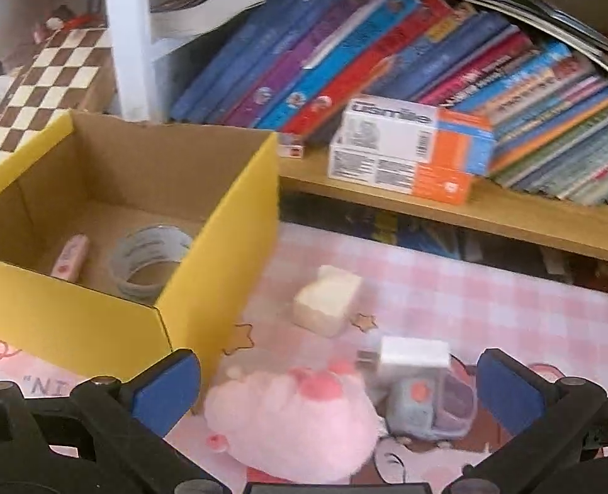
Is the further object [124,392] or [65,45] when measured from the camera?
[65,45]

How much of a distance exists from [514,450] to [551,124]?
0.438m

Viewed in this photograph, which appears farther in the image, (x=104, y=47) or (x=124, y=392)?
(x=104, y=47)

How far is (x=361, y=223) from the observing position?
1.664ft

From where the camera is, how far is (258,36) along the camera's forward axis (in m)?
0.466

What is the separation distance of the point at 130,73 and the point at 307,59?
184 mm

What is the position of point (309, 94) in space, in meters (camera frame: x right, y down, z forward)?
(0.005, -0.163, 0.486)

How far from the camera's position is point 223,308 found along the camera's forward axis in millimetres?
349

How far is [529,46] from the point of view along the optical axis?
37.7 centimetres

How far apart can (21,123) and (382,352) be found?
1.528ft

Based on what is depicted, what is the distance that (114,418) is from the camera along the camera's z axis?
82mm

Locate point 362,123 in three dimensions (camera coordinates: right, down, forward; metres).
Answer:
(0.054, -0.116, 0.428)

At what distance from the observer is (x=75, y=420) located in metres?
0.083

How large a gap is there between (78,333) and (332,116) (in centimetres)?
32.6

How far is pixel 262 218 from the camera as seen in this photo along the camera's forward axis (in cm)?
40.2

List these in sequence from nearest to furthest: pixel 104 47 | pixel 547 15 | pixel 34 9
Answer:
1. pixel 547 15
2. pixel 104 47
3. pixel 34 9

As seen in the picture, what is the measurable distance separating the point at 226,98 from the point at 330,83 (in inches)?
4.95

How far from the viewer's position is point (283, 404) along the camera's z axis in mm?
254

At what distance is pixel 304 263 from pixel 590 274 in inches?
14.86

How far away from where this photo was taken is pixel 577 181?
44.5 cm

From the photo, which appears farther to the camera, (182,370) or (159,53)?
(159,53)

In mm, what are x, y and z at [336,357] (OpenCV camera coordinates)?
(25, 87, 364)

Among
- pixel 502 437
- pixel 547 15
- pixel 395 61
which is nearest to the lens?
pixel 502 437
